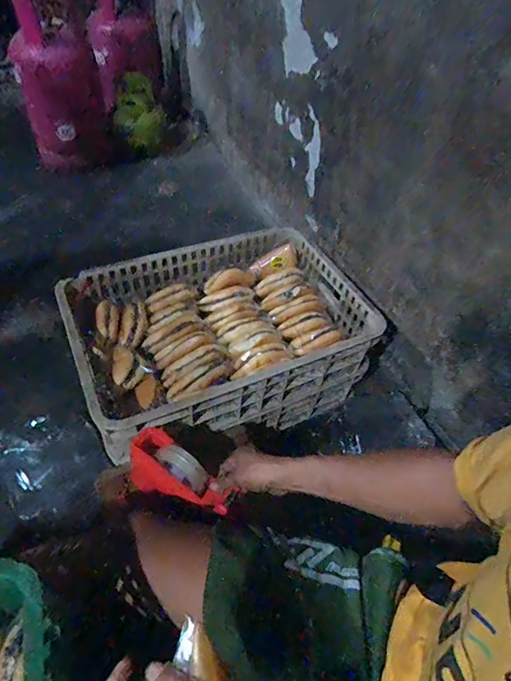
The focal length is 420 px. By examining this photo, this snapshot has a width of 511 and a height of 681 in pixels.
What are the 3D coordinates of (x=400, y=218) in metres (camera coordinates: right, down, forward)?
(0.339, -0.284, 0.971)

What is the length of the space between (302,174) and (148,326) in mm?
735

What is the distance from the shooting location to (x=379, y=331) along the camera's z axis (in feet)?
3.003

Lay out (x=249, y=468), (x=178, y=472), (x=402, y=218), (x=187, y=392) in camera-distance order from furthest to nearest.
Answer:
(x=402, y=218), (x=187, y=392), (x=178, y=472), (x=249, y=468)

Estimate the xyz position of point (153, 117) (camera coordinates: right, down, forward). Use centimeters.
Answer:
(-40.0, -87.7, 164.7)

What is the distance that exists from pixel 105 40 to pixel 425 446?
1.854 meters

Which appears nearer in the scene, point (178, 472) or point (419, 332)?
point (178, 472)

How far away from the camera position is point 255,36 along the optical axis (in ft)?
4.227

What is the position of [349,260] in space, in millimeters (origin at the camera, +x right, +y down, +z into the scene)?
(268, -227, 1182)

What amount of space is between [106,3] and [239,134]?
2.368 feet

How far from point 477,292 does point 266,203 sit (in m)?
0.889

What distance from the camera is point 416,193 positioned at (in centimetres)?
87.3

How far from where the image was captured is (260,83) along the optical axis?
136.6 cm

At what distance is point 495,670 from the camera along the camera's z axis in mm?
244

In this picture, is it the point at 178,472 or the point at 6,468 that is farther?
the point at 6,468

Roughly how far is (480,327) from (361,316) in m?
0.241

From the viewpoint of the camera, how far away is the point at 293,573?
0.520 m

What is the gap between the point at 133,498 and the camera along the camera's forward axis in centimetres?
69.2

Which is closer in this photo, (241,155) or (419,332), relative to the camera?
(419,332)

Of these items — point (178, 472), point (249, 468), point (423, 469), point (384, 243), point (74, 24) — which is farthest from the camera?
point (74, 24)

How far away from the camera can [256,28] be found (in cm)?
126.6

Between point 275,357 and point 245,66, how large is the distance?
1.097m

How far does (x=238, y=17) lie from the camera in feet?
4.305
